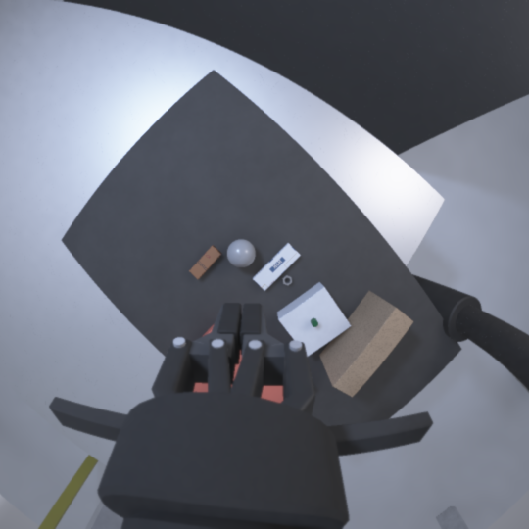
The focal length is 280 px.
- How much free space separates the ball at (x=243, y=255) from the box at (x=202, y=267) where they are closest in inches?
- Around 0.4 in.
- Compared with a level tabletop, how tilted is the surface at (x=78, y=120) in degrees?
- Around 0°.
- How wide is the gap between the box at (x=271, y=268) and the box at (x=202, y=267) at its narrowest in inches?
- Around 2.3 in.
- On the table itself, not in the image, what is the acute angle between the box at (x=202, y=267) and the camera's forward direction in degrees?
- Around 46°.
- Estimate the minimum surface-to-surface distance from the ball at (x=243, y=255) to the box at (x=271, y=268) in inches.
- Around 0.8 in.
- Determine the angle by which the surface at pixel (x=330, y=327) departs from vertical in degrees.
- Around 90°.
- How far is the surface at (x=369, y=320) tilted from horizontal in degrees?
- Around 90°.
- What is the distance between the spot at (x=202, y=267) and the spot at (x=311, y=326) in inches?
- Around 7.1 in.
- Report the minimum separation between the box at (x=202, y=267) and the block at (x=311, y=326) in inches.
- Around 4.8 in.
